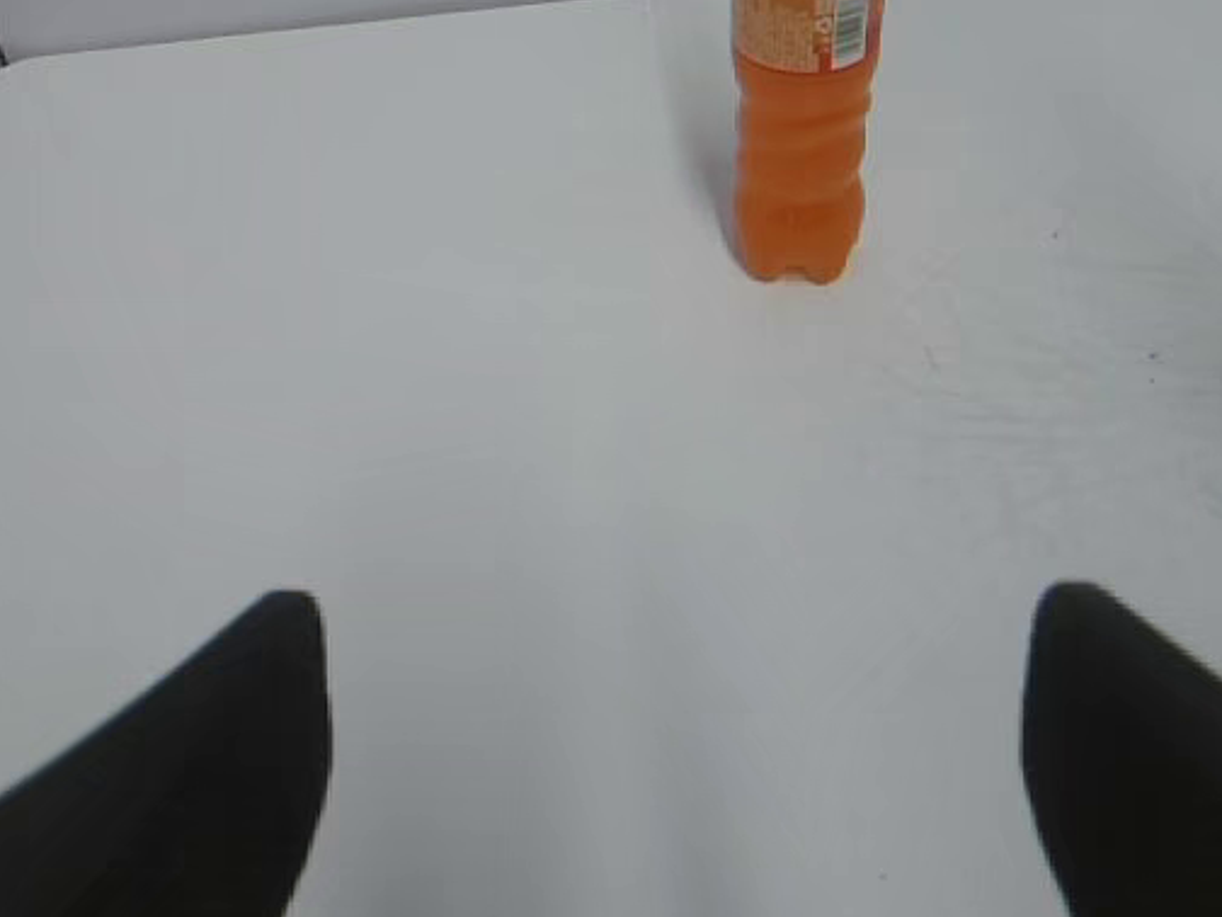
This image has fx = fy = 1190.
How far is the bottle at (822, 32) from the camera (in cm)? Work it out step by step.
True size ≈ 5.7 cm
Opposite edges: (733, 32), (878, 32)
Apparent size = 878 - 733 = 145 px
Distance from the camera = focal length · true size / apparent size = 1190 · 5.7 / 145 = 46.8 cm
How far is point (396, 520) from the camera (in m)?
0.45
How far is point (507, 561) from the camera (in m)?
0.43
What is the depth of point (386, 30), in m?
0.72
